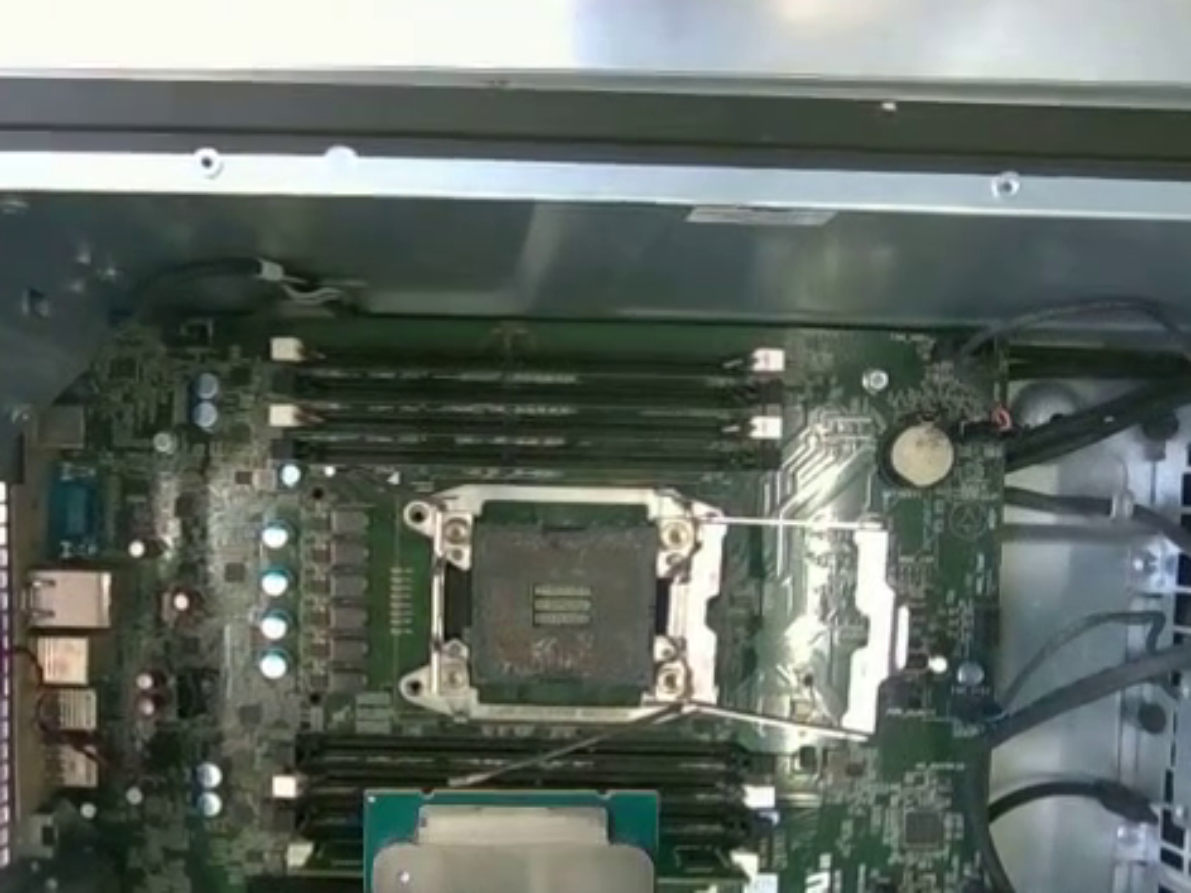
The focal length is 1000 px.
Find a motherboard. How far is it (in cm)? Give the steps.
Location: (669, 558)
Edge pixels: (42, 671), (989, 687)
Apparent size = √((989 − 42)² + (687 − 671)²) = 947 px
Actual size ≈ 30.2 cm
Distance from the camera = focal length × actual size ÷ apparent size = 1000 × 30.2 ÷ 947 = 31.9 cm
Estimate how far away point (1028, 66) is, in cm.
33.8
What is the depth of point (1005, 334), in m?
0.315
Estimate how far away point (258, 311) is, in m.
0.319
